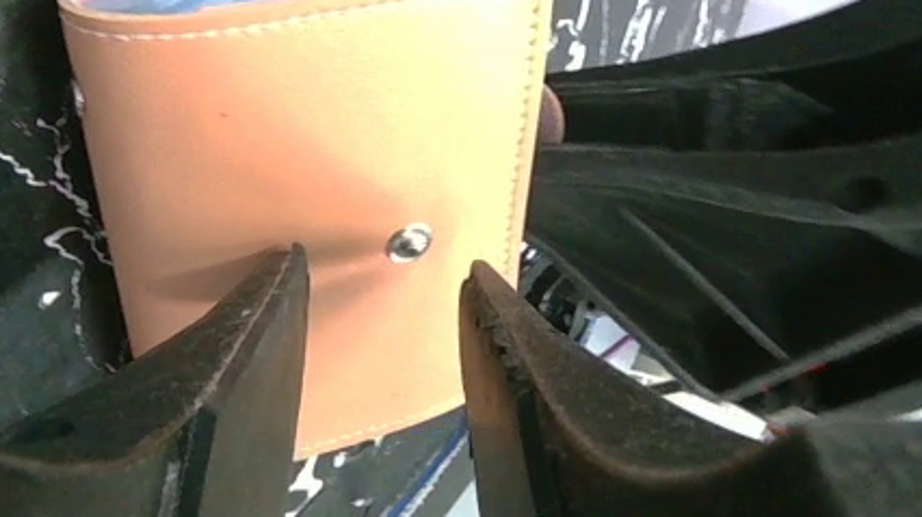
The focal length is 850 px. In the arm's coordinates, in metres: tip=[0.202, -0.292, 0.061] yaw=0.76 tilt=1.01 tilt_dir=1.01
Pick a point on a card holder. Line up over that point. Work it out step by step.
Card holder: pixel (349, 120)
Where the gripper would land: (351, 263)
Offset right in the image ≈ 0.003 m
Offset up in the image ≈ 0.029 m
Image right, in the arm's axes = (cos(yaw), sin(yaw)) = (cos(0.76), sin(0.76)) = (0.725, 0.689)
Image up, in the arm's axes = (-sin(yaw), cos(yaw)) = (-0.689, 0.725)
Move = offset right × image right + offset up × image up = 0.003 × (0.725, 0.689) + 0.029 × (-0.689, 0.725) = (-0.018, 0.023) m
Target = tip + move = (0.202, -0.292) + (-0.018, 0.023) = (0.184, -0.269) m
Length of the move = √((-0.018)² + 0.023²) = 0.029 m
Lined up before moving (within 0.02 m)? 0.029 ≥ 0.02, so no
